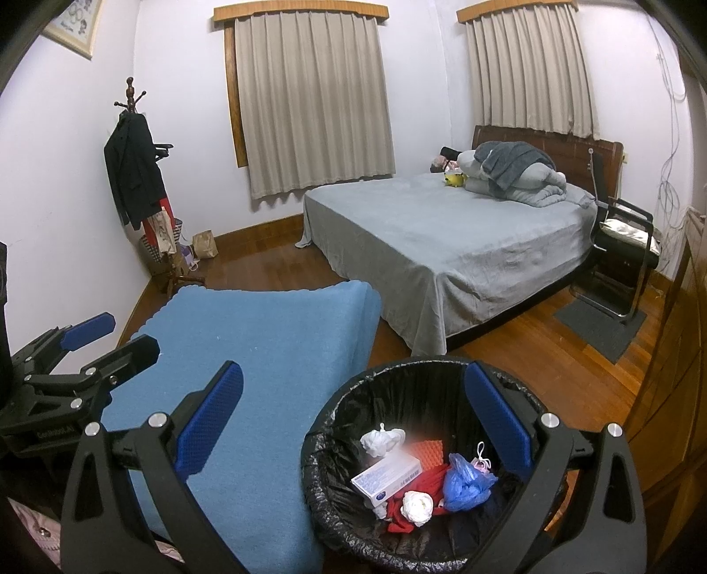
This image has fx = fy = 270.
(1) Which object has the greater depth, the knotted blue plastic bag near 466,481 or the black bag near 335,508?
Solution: the knotted blue plastic bag
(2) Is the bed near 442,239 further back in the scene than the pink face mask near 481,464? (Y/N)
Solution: Y
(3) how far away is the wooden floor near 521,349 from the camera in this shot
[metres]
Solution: about 1.031 m
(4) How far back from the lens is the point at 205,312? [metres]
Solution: about 0.634 m
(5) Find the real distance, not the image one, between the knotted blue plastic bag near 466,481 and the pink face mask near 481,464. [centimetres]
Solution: about 5.7 cm
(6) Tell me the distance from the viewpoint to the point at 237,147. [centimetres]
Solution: about 212.7 cm
